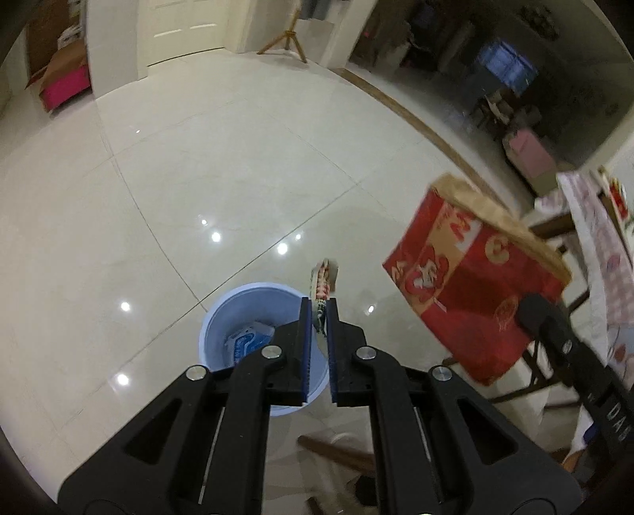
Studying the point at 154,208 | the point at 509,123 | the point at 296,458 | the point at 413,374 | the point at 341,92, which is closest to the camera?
the point at 413,374

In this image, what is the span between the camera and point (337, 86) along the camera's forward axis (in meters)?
1.613

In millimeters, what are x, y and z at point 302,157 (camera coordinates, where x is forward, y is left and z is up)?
(1050, 73, 420)

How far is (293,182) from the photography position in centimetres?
95.8

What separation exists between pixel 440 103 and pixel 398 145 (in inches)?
73.80

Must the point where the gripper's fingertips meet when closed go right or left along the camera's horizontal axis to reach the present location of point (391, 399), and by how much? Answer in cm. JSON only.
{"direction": "right", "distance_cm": 2.1}

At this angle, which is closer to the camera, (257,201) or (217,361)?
(217,361)

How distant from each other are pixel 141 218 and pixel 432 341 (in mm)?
1145

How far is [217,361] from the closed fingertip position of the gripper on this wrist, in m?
0.426

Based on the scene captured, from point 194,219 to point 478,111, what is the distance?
12.965 ft

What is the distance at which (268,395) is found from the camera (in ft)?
0.215

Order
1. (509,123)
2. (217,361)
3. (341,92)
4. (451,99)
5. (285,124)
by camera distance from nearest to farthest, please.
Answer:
(217,361) < (285,124) < (341,92) < (509,123) < (451,99)

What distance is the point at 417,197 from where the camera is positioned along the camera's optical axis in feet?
3.883

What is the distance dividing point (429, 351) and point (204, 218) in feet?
3.058

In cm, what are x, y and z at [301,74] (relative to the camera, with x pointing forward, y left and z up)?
(155.8, 13.0, 137.6)

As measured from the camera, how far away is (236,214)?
2.659 feet

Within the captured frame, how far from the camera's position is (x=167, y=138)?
879 mm

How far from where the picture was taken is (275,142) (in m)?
1.049

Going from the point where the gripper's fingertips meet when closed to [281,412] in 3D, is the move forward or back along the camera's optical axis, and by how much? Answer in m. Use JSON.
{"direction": "forward", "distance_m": 0.203}

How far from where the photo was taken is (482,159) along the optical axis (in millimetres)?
1990

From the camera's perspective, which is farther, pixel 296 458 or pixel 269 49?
pixel 269 49

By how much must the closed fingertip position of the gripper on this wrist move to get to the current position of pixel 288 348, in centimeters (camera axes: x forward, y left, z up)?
(-4.5, 1.1, -0.1)

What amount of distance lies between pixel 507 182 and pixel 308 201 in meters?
2.408

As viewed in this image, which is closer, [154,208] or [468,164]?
[154,208]

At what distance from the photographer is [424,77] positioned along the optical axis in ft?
9.964

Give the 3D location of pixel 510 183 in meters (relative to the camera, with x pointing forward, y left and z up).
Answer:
(2.058, -2.163, 0.755)

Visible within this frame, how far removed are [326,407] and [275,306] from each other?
0.351 m
